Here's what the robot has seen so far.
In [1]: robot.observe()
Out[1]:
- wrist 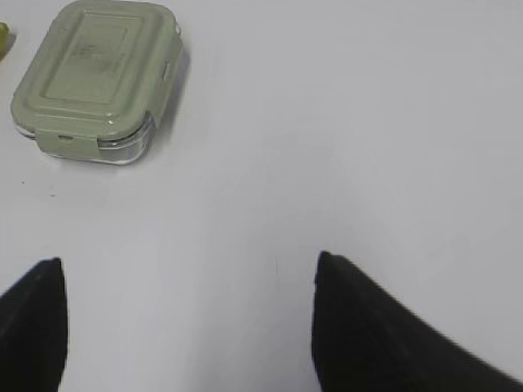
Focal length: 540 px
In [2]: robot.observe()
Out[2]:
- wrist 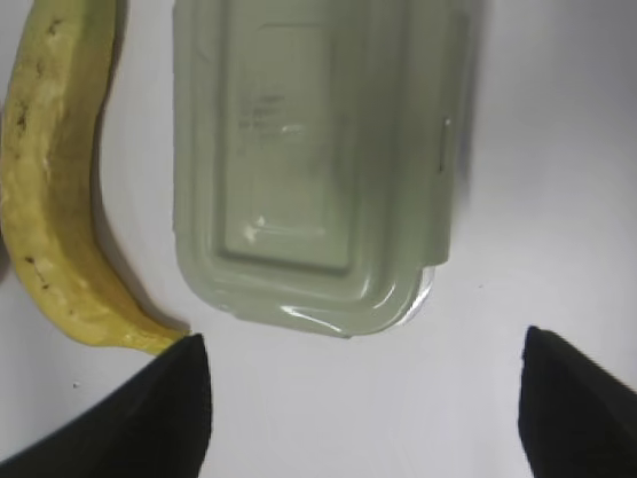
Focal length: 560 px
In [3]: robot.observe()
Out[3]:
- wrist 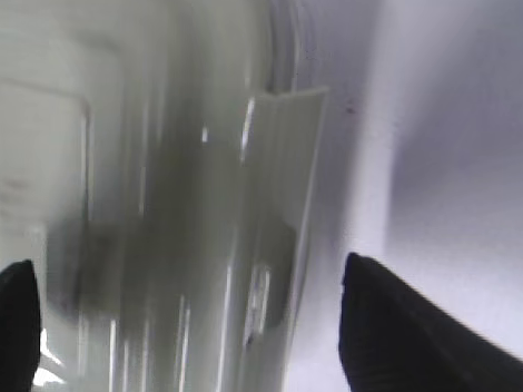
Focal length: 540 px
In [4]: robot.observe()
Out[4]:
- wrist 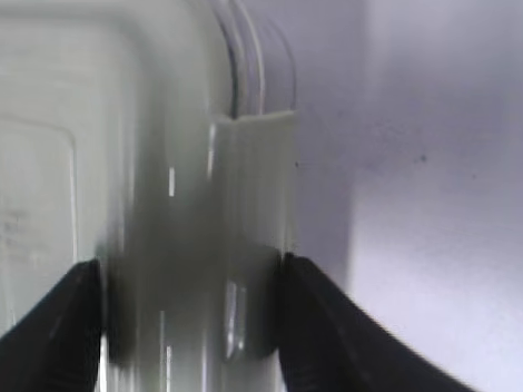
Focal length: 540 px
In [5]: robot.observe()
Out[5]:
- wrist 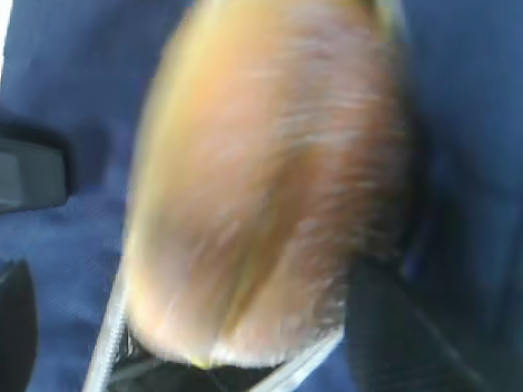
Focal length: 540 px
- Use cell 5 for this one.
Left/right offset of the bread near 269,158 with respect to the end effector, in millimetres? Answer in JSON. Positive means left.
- {"left_mm": -16}
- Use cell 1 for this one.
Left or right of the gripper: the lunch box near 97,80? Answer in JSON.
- {"answer": "left"}
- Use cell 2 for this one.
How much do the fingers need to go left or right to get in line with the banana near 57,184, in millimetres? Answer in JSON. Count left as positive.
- {"left_mm": 143}
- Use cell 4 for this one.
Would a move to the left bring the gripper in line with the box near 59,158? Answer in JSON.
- {"answer": true}
